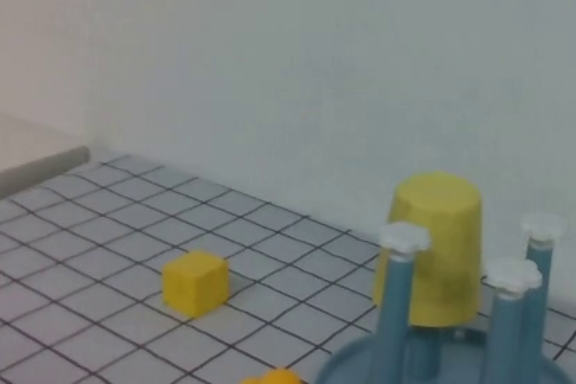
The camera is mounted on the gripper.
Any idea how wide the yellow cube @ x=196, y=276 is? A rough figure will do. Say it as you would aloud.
four centimetres
